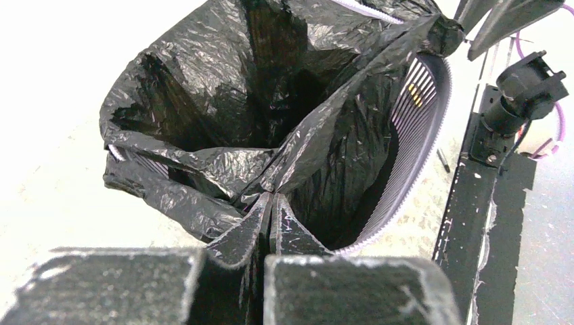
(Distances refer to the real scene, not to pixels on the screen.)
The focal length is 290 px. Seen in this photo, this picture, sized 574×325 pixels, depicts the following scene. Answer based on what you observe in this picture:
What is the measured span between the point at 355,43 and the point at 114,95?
0.710 feet

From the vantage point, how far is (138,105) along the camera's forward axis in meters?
0.258

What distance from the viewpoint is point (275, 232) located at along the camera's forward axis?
9.3 cm

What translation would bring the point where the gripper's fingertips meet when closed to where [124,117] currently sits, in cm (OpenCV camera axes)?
(-13.1, -5.7, 9.7)

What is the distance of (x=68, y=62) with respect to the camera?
21.11 inches

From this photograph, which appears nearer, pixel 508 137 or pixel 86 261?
pixel 86 261

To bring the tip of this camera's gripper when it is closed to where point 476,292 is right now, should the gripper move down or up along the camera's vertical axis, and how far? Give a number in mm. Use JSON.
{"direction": "down", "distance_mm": 171}

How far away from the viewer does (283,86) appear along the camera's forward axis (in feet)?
1.121

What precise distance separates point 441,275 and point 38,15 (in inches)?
26.44

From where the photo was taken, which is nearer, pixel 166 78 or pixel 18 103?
pixel 166 78

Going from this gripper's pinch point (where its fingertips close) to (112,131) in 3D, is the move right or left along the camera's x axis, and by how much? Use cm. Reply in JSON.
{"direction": "left", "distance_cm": 12.3}

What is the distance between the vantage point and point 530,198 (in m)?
0.496

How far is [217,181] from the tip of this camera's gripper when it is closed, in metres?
0.039

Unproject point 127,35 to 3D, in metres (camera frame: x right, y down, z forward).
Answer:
(-0.341, -0.277, 0.623)

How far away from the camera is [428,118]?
26.3 cm

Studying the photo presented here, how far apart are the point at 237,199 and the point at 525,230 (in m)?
0.526

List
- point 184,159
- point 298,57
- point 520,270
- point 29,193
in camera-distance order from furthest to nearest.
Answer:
point 29,193
point 520,270
point 298,57
point 184,159

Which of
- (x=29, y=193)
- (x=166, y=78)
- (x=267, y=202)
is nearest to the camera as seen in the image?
(x=267, y=202)

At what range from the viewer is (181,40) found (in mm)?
284

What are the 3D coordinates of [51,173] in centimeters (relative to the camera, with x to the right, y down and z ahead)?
(-43.6, 1.7, 53.7)

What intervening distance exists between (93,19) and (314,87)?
0.497 m

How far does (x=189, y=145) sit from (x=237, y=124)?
6.1 centimetres

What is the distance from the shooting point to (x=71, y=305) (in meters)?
0.030

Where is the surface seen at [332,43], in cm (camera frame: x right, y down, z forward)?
(4.3, -11.4, 27.5)

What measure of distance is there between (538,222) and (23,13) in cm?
91.4

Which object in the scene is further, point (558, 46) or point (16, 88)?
point (558, 46)

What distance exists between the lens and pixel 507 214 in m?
0.482
